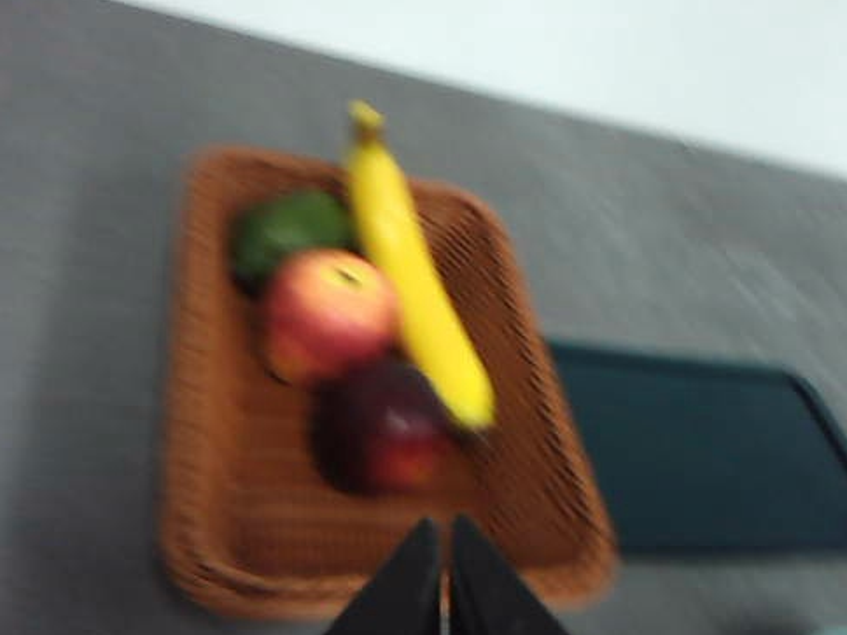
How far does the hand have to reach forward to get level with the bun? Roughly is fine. The camera can't see the bun from here.
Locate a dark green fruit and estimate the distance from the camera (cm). x=284, y=233, 43 centimetres
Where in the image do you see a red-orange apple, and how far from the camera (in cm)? x=326, y=314, 39 centimetres
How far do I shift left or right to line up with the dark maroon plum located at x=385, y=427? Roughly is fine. Left 3 centimetres
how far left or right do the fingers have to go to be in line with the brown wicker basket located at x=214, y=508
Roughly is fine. Left 10 centimetres
